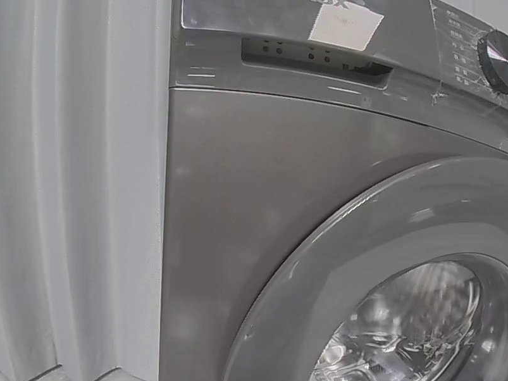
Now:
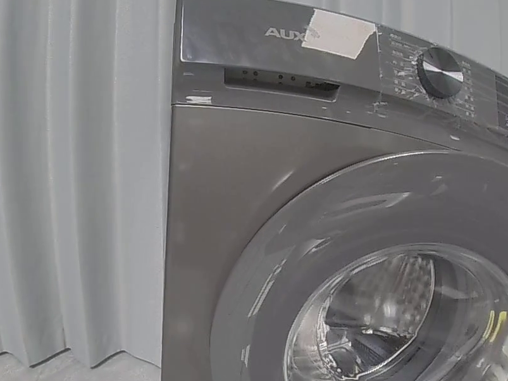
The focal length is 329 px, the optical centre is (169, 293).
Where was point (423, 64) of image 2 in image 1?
[487, 50]
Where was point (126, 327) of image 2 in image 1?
[121, 342]
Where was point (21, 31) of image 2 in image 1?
[4, 21]
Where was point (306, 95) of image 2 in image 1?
[345, 79]
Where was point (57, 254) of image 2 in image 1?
[46, 265]
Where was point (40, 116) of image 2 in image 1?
[25, 113]
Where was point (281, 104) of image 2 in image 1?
[316, 89]
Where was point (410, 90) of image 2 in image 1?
[473, 80]
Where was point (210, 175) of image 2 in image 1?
[220, 183]
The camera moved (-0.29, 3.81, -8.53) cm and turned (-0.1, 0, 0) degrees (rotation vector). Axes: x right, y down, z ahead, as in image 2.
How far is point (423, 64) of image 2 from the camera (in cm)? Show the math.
Match in image 1: (487, 50)
Lens distortion: too large to triangulate
Depth: about 25.1 cm
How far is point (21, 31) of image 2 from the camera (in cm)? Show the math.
Match in image 1: (4, 21)
Lens distortion: too large to triangulate
Depth: about 66.5 cm
